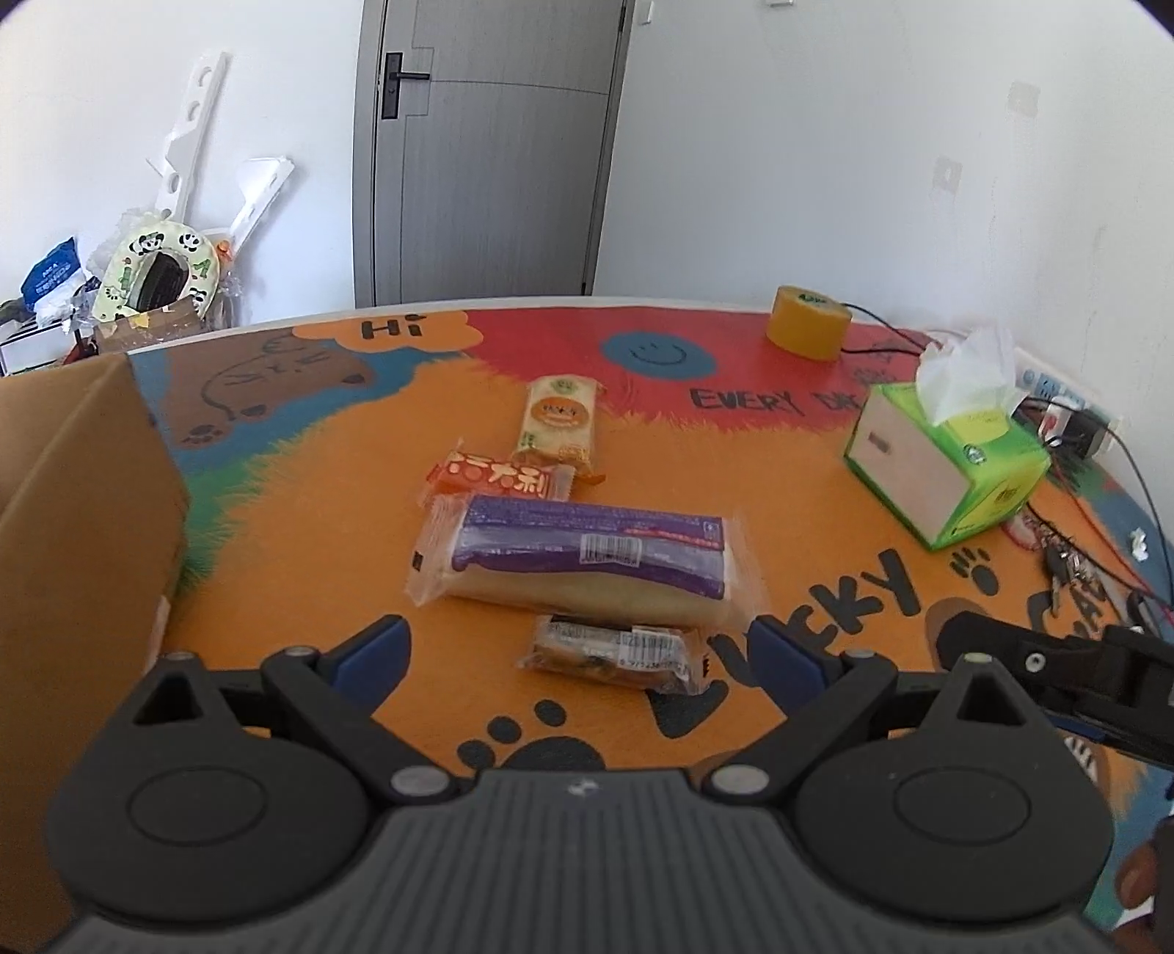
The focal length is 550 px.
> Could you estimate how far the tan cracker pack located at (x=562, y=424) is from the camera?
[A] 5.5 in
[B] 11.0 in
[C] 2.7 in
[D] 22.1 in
[B] 11.0 in
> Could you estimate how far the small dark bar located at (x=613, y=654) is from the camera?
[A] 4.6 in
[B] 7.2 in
[B] 7.2 in
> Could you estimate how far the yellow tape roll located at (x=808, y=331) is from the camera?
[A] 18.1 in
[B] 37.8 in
[A] 18.1 in
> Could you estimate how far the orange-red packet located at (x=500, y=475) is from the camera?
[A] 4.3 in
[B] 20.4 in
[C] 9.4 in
[C] 9.4 in
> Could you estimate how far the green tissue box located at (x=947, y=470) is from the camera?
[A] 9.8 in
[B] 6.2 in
[A] 9.8 in
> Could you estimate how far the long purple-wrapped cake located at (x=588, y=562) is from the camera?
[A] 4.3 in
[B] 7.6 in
[B] 7.6 in
